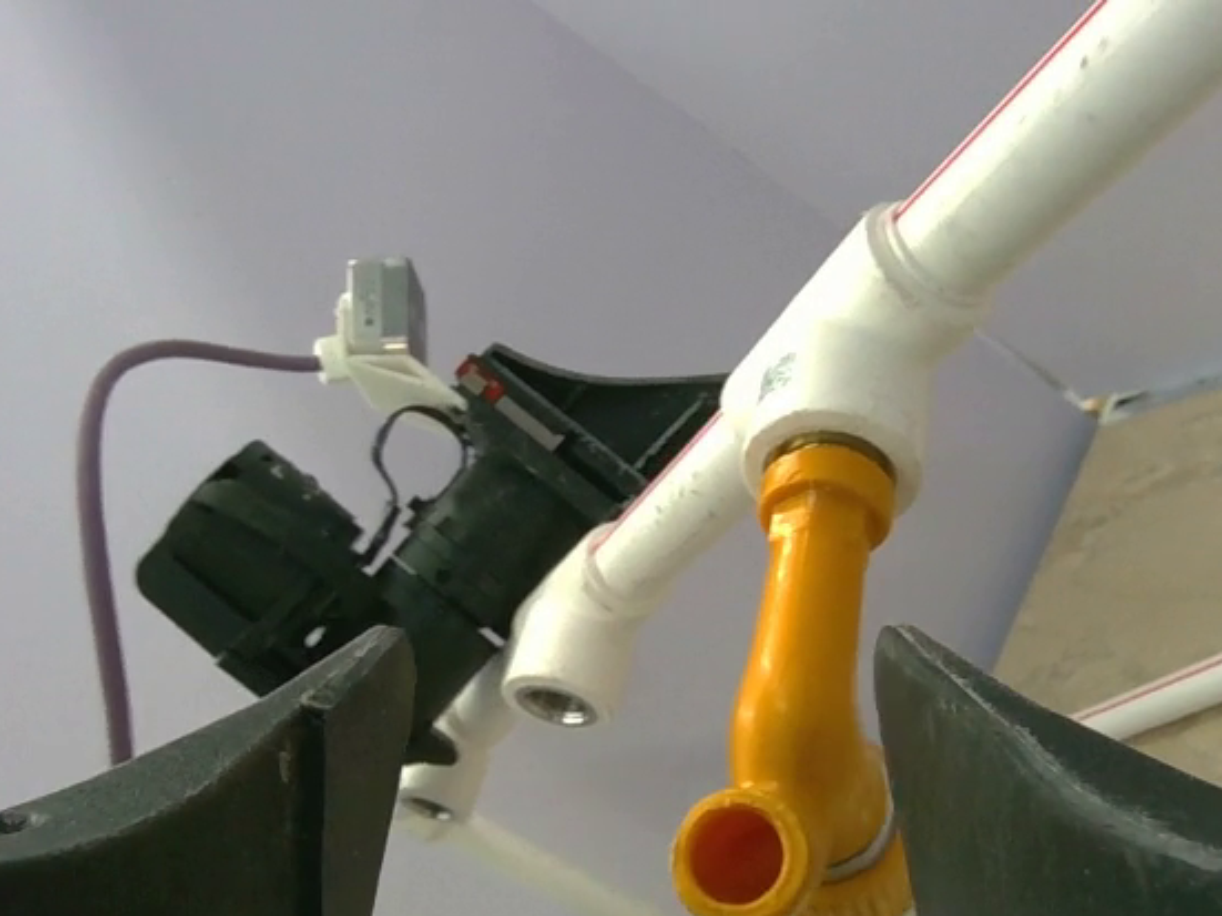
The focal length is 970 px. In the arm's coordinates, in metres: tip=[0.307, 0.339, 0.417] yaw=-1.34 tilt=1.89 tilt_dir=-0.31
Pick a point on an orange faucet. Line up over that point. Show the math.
Orange faucet: at (799, 666)
Where the gripper would land: (819, 751)
Error right in the image ≈ 0.006 m (measured parallel to the ground, though from here the point appears left of the landing spot)
Error up in the image ≈ 0.013 m
Image right, in the arm's axes = (cos(yaw), sin(yaw)) = (cos(-1.34), sin(-1.34)) = (0.229, -0.973)
Image up, in the arm's axes = (-sin(yaw), cos(yaw)) = (0.973, 0.229)
Move = error right × image right + error up × image up = 0.006 × (0.229, -0.973) + 0.013 × (0.973, 0.229) = (0.014, -0.003) m
New position = tip + move = (0.307, 0.339) + (0.014, -0.003) = (0.321, 0.336) m
Length of the move = √(0.014² + (-0.003)²) = 0.014 m
Lined up already (within 0.02 m)? 0.014 < 0.02, so yes
